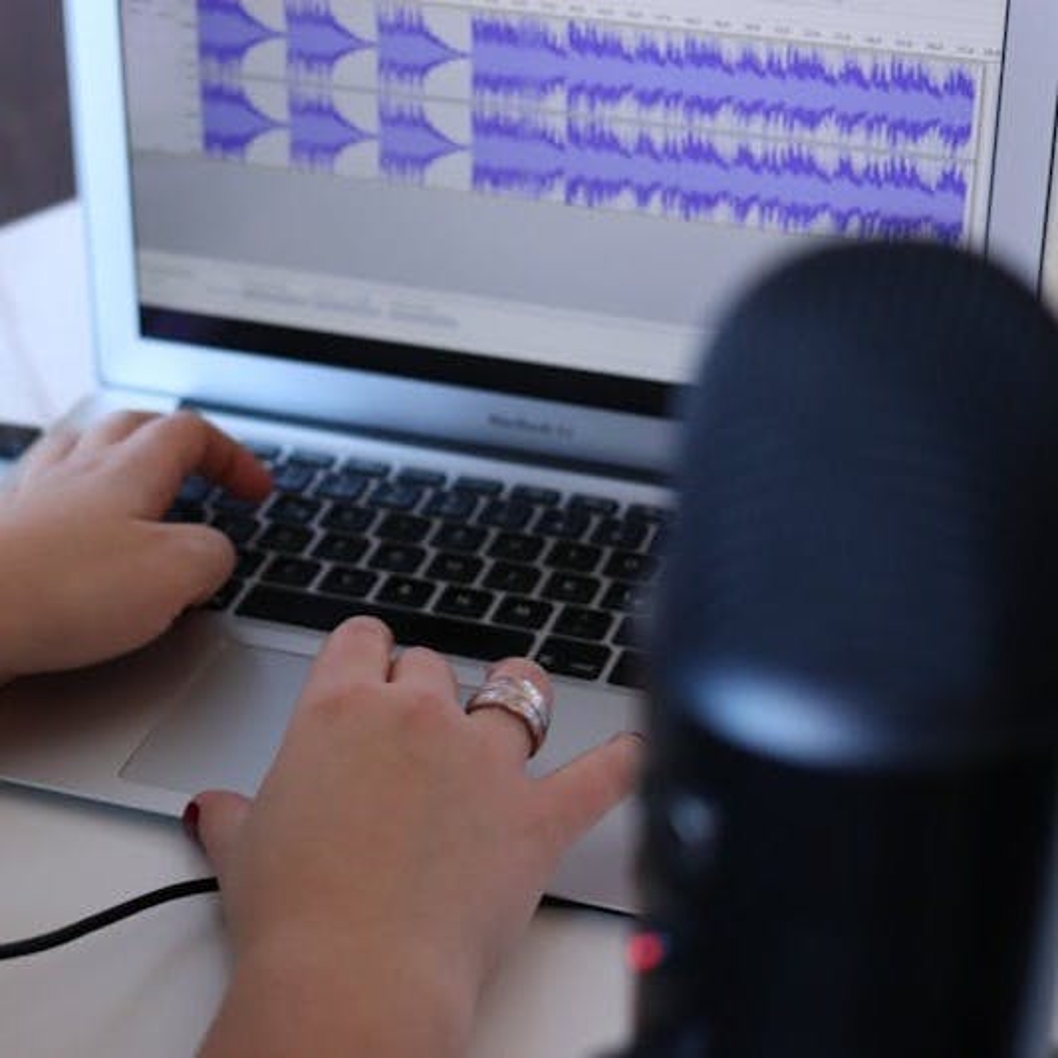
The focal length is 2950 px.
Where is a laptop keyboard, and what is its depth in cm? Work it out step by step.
Location: (439, 560)
Endpoints: (169, 513), (646, 596)
Size in the image = √((646 − 169)² + (596 − 513)²) = 484 px
Actual size ≈ 15.5 cm
Distance = focal length × actual size / size in the image = 2950 × 15.5 / 484 = 94.5 cm
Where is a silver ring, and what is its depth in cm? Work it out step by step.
Location: (517, 705)
Endpoints: (485, 685), (550, 725)
Size in the image = √((550 − 485)² + (725 − 685)²) = 76 px
Actual size ≈ 2.1 cm
Distance = focal length × actual size / size in the image = 2950 × 2.1 / 76 = 81.5 cm
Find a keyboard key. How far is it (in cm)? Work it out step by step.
Location: (396, 618)
Endpoints: (245, 598), (530, 646)
Size in the image = √((530 − 245)² + (646 − 598)²) = 289 px
Actual size ≈ 8.9 cm
Distance = focal length × actual size / size in the image = 2950 × 8.9 / 289 = 90.8 cm
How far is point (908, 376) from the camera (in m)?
0.516
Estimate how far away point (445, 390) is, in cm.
100.1
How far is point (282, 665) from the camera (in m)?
0.896
